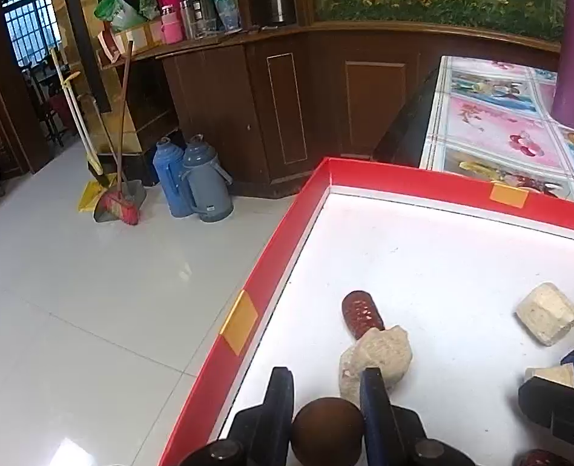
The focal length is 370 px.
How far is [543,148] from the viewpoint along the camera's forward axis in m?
0.32

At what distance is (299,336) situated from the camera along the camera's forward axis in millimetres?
174

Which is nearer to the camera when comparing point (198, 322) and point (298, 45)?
point (198, 322)

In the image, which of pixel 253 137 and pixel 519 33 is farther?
pixel 253 137

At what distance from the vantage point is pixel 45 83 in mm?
2993

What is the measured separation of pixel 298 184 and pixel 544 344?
5.108 feet

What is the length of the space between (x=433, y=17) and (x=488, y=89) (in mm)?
890

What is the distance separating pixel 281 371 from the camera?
113 mm

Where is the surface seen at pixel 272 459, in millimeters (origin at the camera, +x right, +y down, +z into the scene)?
(-4, 52, 75)

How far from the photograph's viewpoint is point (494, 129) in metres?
0.35

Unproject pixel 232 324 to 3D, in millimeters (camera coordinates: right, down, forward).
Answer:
(-24, 38, 154)

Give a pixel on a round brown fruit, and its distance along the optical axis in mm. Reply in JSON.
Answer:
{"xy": [327, 445], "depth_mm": 94}

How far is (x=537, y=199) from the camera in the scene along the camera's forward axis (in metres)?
0.20

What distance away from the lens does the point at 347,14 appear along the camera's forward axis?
123.1 cm

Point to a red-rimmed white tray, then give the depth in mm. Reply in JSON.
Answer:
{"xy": [506, 196], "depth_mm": 214}

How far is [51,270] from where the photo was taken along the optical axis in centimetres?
162.0

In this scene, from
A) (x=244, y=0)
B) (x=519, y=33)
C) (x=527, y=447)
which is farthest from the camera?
(x=244, y=0)

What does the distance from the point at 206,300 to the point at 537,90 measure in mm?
1166

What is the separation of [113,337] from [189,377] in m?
0.38
